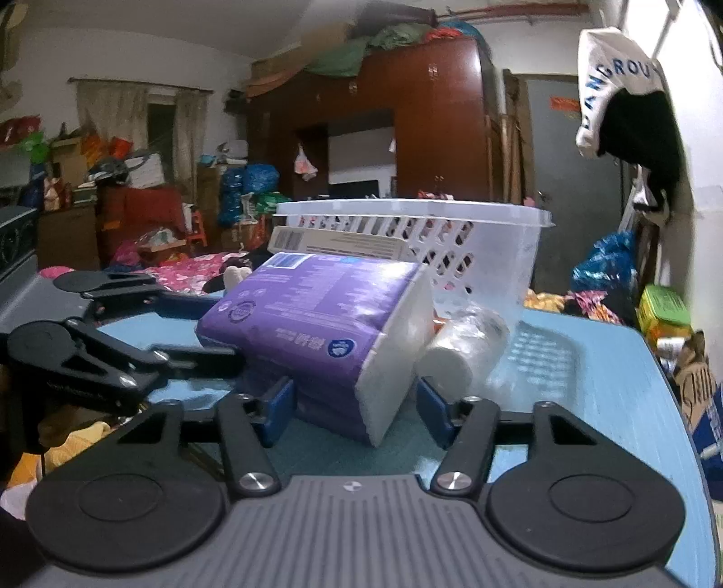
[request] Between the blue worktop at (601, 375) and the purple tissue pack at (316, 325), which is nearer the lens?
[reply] purple tissue pack
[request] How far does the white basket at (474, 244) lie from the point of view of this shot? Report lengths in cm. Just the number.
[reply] 24.7
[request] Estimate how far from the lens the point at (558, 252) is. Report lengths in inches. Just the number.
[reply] 91.4
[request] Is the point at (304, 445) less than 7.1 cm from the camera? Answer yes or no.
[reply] No
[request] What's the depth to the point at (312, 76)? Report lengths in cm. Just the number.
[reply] 280.2
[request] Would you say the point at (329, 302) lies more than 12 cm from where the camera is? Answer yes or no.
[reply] Yes
